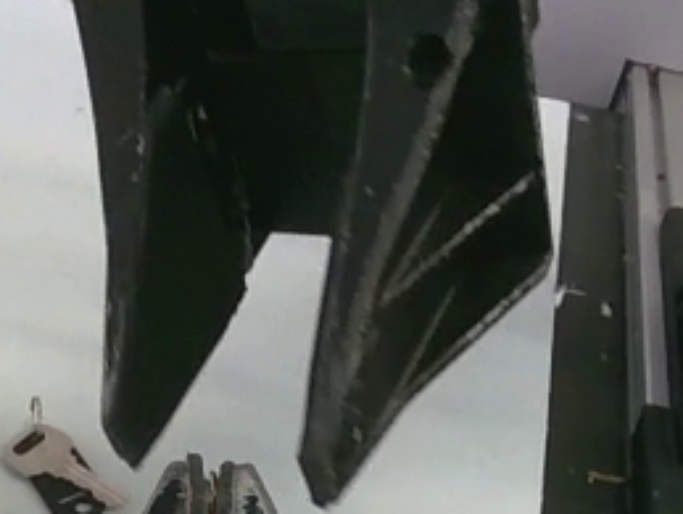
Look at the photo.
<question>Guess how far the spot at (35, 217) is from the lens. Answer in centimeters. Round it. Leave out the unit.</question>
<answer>51</answer>
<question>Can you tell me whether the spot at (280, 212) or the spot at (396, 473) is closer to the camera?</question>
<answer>spot at (280, 212)</answer>
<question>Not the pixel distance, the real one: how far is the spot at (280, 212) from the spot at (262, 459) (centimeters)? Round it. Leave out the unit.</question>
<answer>17</answer>
